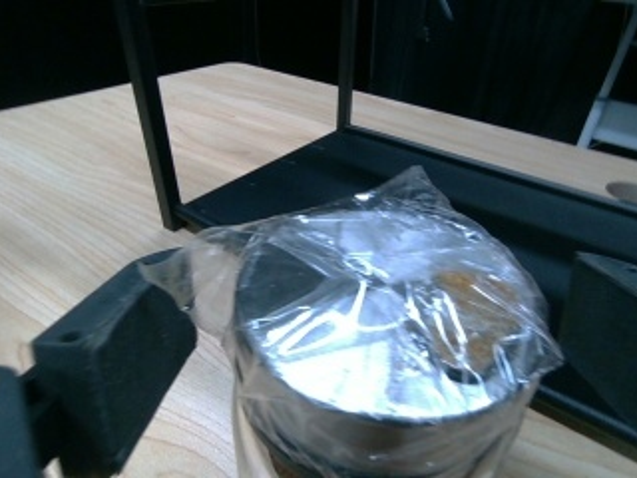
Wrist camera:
Operator: I'm checking: the point at (552, 128) further than 82 cm from the camera?
A. Yes
B. No
Robot: A
Operator: I'm checking: the point at (550, 271) further than 10 cm from the camera?
A. Yes
B. No
Robot: A
Operator: I'm checking: the point at (604, 68) further than 40 cm from the camera?
A. Yes
B. No
Robot: A
Operator: I'm checking: the point at (532, 180) further than 60 cm from the camera?
A. No
B. Yes
Robot: A
Operator: I'm checking: the point at (530, 66) further than 210 cm from the camera?
A. No
B. Yes
Robot: A
Operator: I'm checking: the point at (564, 202) further than 40 cm from the camera?
A. Yes
B. No
Robot: B
Operator: Depth reading at the point at (572, 46)?
A. 105 cm
B. 193 cm
Robot: A
